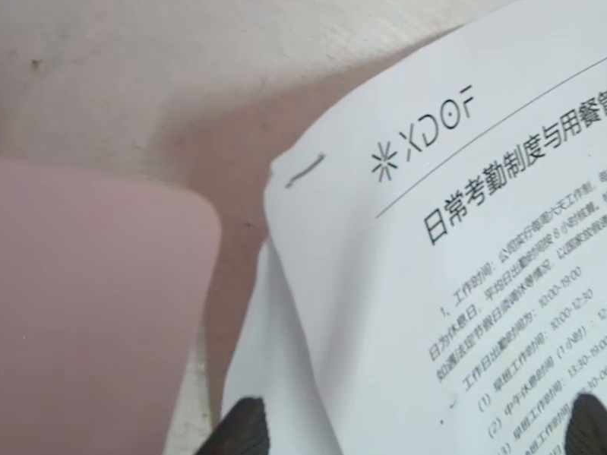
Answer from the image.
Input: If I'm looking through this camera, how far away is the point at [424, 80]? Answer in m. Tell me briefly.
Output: Depth: 0.134 m.
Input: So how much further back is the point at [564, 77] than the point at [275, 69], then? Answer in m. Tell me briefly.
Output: Around 0.030 m, I think.
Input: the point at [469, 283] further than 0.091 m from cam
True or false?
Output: True.
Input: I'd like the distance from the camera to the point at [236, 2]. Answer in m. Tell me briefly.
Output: 0.114 m, roughly.
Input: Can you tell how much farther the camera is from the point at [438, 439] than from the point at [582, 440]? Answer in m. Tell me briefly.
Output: Close to 0.071 m.
